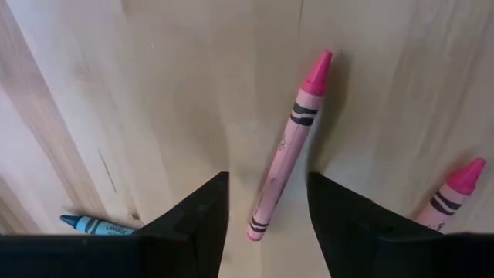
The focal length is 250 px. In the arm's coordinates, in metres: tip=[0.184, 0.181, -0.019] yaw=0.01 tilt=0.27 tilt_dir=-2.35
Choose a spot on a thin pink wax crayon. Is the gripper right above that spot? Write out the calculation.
Thin pink wax crayon: at (287, 147)
Spot straight below the gripper: (271, 184)
Offset right in the image ≈ 0.005 m
Offset up in the image ≈ 0.026 m
Image right, in the arm's axes = (cos(yaw), sin(yaw)) = (cos(0.01), sin(0.01)) = (1.000, 0.010)
Image up, in the arm's axes = (-sin(yaw), cos(yaw)) = (-0.010, 1.000)
Move = offset right × image right + offset up × image up = 0.005 × (1.000, 0.010) + 0.026 × (-0.010, 1.000) = (0.005, 0.026) m
Target = tip + move = (0.184, 0.181) + (0.005, 0.026) = (0.189, 0.207) m
Distance to move = √(0.005² + 0.026²) = 0.026 m
Lined up (within 0.02 m)? 0.026 ≥ 0.02, so no
